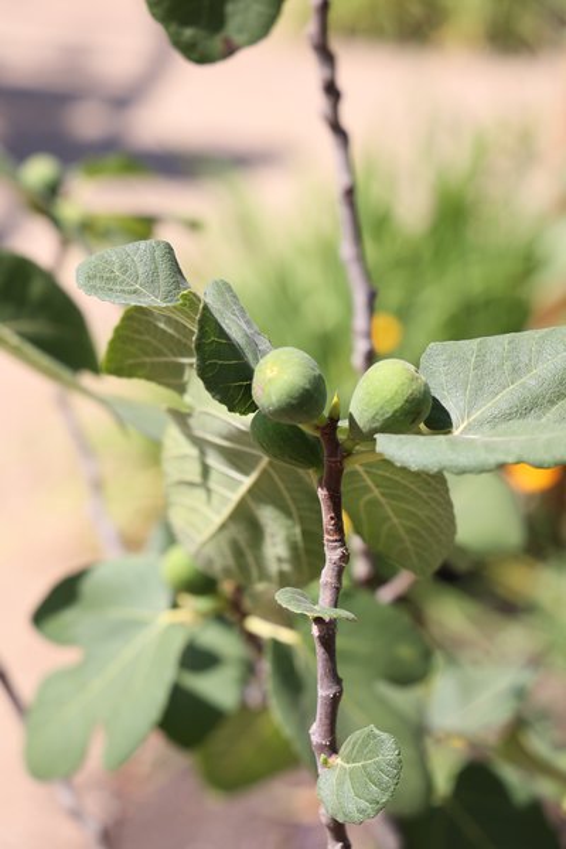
<question>Where along the depth axis is the lobed leaf near (239,503), counting from the camera? Use centimetres. Digits only.</question>
<answer>69</answer>
<question>Estimate how far the green leaf near (105,667) lies from the thin twig near (91,480) in the physical scene. Use centimetres. Digits only.</question>
<answer>22</answer>
<question>How much is the width of the unripe fig near (388,399)? Use centimetres. Digits only.</question>
<answer>3</answer>
<question>Would you mind estimating how wide the thin twig near (91,480) is? Use centimetres. Digits only.</question>
<answer>1</answer>
